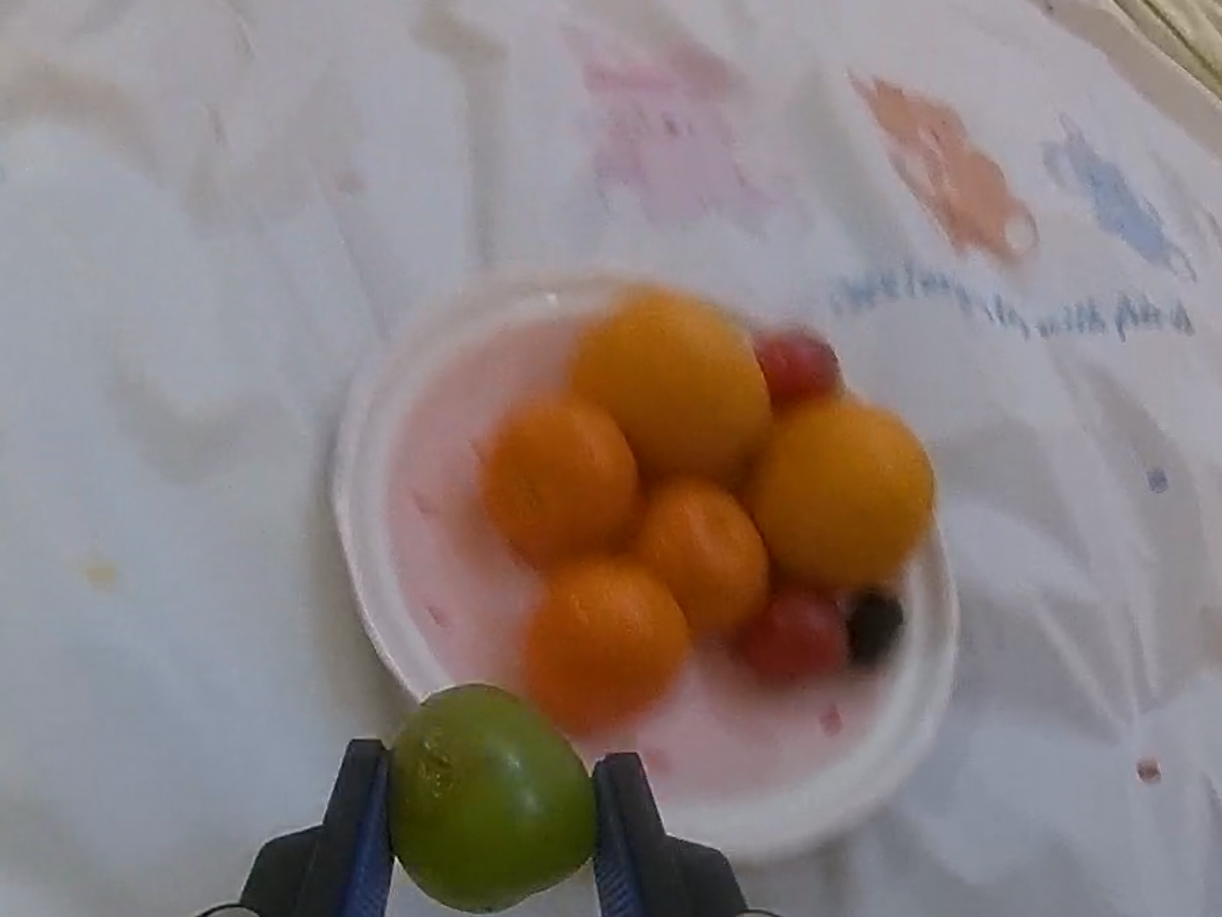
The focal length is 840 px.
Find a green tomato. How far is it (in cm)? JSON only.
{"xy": [496, 815], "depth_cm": 10.6}
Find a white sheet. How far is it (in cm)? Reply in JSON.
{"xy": [254, 49], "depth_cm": 30.9}
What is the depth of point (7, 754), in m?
0.174
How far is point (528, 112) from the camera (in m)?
0.321
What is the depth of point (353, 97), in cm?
30.6
